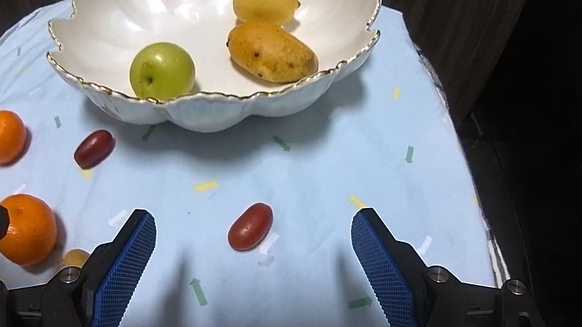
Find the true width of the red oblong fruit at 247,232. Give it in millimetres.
18 mm
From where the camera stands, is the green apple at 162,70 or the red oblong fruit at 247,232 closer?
the red oblong fruit
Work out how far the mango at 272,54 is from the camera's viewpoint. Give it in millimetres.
222 mm
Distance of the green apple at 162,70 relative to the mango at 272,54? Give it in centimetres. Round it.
8 cm
